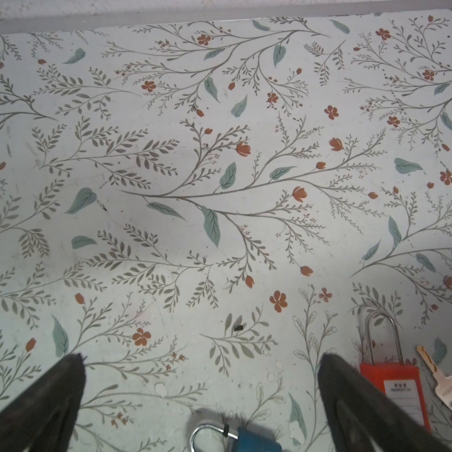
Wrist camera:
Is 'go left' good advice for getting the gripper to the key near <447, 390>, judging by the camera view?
no
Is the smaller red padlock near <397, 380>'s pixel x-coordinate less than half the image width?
no
